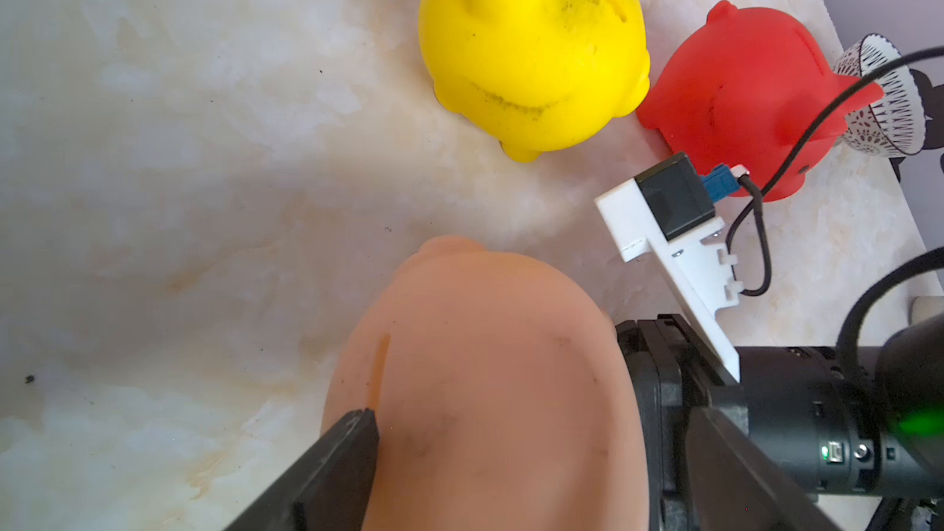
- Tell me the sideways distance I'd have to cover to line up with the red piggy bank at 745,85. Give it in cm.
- From here, 12.6 cm right.
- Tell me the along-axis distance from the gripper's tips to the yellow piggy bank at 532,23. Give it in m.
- 0.112 m from the fingertips.
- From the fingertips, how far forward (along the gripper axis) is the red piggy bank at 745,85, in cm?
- That'd be 17.5 cm.
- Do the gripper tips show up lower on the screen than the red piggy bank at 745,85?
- Yes.
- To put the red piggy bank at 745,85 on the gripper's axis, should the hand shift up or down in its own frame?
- It's up in the gripper's frame.
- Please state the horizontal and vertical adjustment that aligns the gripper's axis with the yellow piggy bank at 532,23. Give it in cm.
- Shift 0.1 cm right and 7.9 cm up.
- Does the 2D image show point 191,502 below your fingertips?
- Yes.
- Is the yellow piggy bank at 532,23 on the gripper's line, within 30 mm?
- no
